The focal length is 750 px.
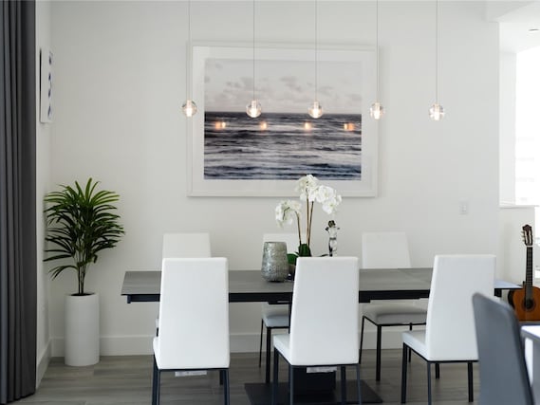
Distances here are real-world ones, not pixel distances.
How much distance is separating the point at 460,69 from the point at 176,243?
104 inches

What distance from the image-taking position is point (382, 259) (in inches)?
215

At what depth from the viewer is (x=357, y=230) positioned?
19.4ft

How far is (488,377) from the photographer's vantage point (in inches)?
100

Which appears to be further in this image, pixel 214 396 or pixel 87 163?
pixel 87 163

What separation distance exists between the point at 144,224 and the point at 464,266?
2.61 metres

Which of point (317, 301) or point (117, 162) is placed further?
point (117, 162)

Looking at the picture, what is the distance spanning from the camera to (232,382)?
4963 mm

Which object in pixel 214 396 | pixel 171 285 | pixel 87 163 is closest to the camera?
pixel 171 285

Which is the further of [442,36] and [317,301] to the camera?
[442,36]

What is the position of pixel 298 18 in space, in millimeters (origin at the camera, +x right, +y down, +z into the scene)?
(219, -1415, 5795)

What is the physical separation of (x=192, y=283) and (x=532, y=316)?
10.3ft

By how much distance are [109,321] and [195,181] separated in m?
1.24

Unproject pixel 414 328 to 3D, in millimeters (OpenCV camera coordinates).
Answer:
(1157, 1012, 6042)

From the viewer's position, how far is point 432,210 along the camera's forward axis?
598cm

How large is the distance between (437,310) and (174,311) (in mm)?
1404

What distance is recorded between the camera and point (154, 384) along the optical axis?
162 inches

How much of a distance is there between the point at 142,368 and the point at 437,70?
126 inches

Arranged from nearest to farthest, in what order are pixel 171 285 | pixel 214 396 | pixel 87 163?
pixel 171 285 → pixel 214 396 → pixel 87 163

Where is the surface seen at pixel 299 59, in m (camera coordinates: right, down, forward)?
(0.23, -1.10, 5.77)

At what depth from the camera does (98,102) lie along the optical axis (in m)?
5.63

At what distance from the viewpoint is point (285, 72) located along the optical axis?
18.9 ft

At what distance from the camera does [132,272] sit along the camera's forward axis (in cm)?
483
